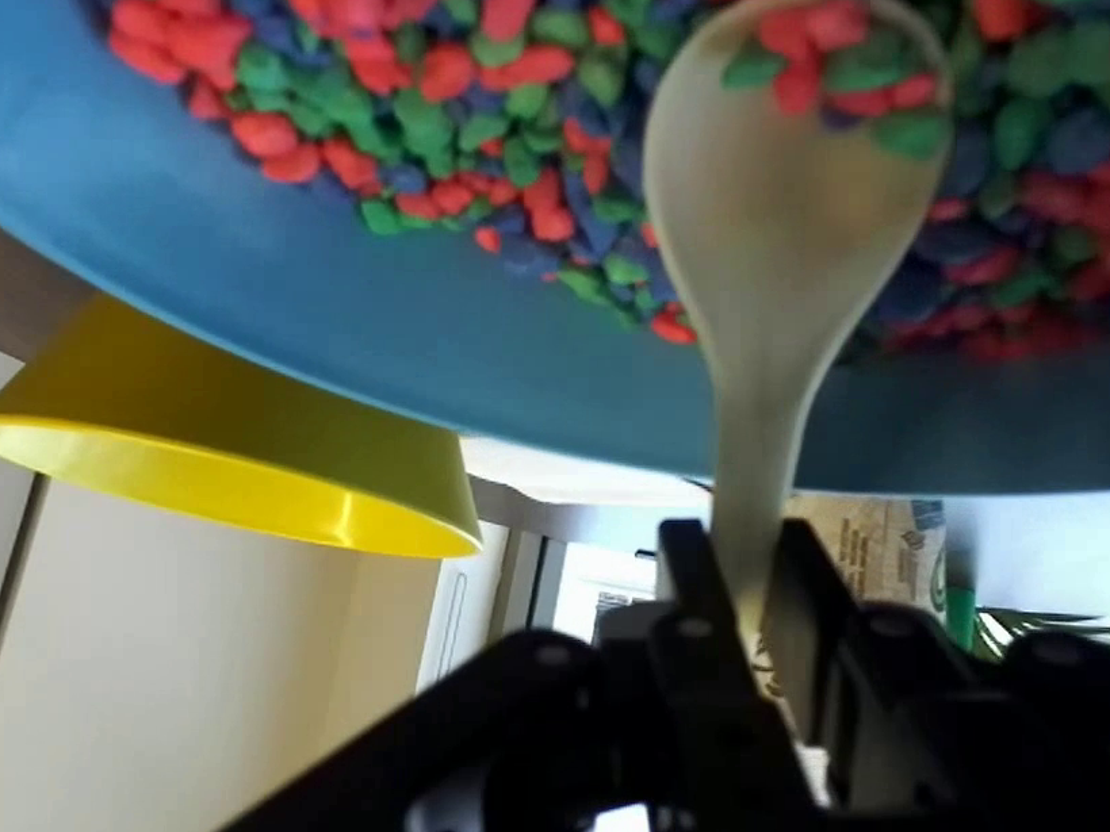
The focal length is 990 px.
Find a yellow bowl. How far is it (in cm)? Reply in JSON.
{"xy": [140, 416], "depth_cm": 27.4}
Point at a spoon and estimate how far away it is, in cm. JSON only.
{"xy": [789, 206], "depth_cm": 13.8}
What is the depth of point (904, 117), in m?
0.124
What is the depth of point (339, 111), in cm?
13.6
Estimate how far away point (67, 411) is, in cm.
27.6
